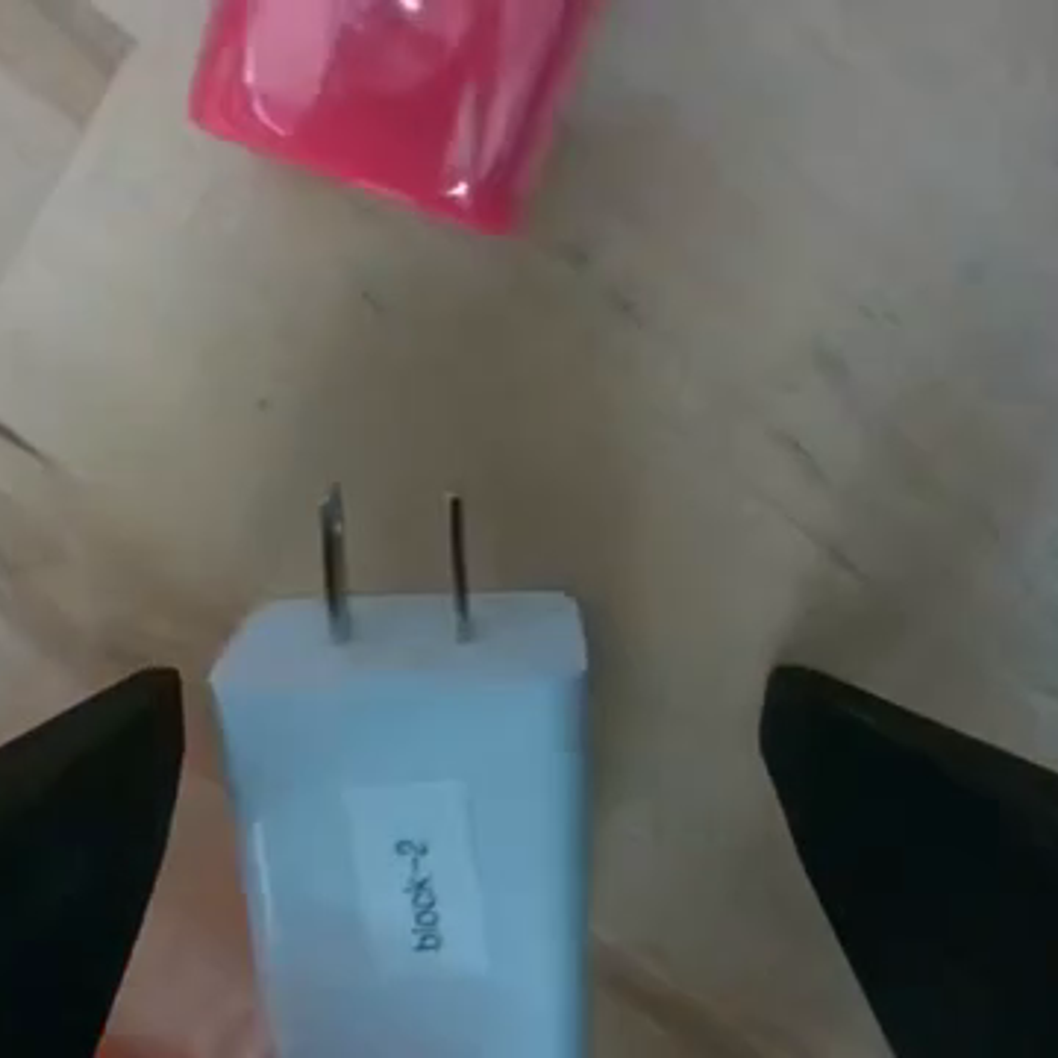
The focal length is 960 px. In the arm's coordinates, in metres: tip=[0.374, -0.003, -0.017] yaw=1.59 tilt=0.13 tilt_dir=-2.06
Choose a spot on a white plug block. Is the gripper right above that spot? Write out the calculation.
White plug block: pixel (404, 780)
Where the gripper would land: (484, 703)
Offset right in the picture ≈ -0.006 m
Offset up in the picture ≈ 0.004 m
Picture right, in the arm's axes = (cos(yaw), sin(yaw)) = (cos(1.59), sin(1.59)) = (-0.019, 1.000)
Picture up, in the arm's axes = (-sin(yaw), cos(yaw)) = (-1.000, -0.019)
Move = offset right × picture right + offset up × picture up = -0.006 × (-0.019, 1.000) + 0.004 × (-1.000, -0.019) = (-0.004, -0.006) m
New position = tip + move = (0.374, -0.003) + (-0.004, -0.006) = (0.370, -0.009) m
Distance to move = √((-0.004)² + (-0.006)²) = 0.007 m
Lined up (within 0.02 m)? 0.007 < 0.02, so yes
